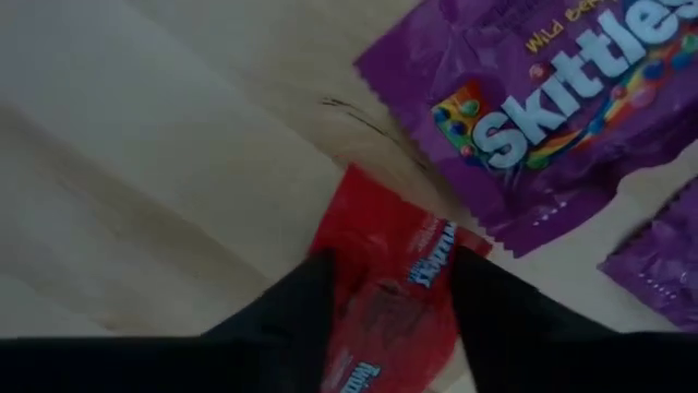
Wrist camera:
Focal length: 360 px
To bring the purple packet near column 537, row 88 horizontally closer to the red candy packet near column 394, row 243, is moving it leftward in the image the wrong way? Answer: no
If the image were rotated 90 degrees counterclockwise, would the red candy packet near column 394, row 243 be below or above the purple packet near column 537, row 88? Answer: below
Suppose the wrist-camera picture is spun 180 degrees. Of the red candy packet near column 394, row 243 or the purple packet near column 537, row 88, which ends up closer to the image's top? Answer: the red candy packet
